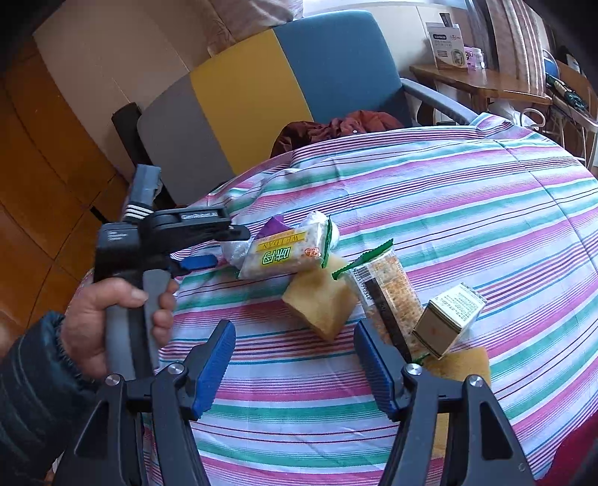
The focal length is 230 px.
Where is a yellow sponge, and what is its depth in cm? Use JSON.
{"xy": [322, 301], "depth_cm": 19.1}
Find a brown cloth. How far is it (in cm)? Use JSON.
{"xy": [298, 134], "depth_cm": 53.0}
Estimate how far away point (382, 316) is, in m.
0.161
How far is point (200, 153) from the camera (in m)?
0.830
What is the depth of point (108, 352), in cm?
11.4
